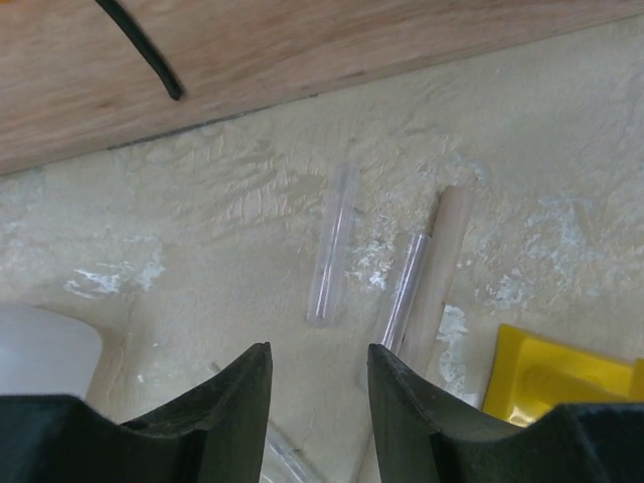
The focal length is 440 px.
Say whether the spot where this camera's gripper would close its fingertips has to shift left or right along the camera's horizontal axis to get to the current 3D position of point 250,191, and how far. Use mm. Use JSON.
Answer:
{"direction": "left", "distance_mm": 33}

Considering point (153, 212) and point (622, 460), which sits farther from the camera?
point (153, 212)

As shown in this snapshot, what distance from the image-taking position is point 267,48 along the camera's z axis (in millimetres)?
201

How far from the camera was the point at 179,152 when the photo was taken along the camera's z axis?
20.8 centimetres

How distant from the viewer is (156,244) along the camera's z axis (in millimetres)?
202

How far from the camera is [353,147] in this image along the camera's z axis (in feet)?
0.692

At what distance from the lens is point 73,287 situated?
0.199m

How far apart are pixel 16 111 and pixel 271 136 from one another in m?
0.113

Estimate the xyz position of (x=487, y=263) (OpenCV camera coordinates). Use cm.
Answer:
(7.9, 1.0, 20.7)

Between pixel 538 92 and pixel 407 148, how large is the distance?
7.4cm

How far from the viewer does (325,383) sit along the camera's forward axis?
0.198m

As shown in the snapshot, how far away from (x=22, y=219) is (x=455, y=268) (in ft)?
0.666

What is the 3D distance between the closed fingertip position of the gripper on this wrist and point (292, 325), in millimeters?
56

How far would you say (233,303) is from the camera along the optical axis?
20.1 centimetres

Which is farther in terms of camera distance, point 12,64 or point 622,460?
point 12,64

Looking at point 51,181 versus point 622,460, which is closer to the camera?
point 622,460

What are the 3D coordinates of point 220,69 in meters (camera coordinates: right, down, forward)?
(-0.046, -0.078, 0.199)

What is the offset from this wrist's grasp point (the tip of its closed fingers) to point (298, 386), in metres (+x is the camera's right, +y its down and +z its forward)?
(-0.010, 0.028, 0.052)

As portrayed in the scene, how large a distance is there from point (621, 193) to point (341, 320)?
0.152 metres

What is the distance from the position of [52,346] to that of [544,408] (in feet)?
0.645

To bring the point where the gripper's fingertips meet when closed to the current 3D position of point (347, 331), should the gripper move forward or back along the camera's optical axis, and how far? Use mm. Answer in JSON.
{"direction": "forward", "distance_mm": 56}

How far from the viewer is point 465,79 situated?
0.217 m

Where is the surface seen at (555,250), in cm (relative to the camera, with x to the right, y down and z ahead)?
(11.3, 0.4, 20.9)

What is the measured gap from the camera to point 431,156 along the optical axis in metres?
0.212

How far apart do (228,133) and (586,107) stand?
0.178m
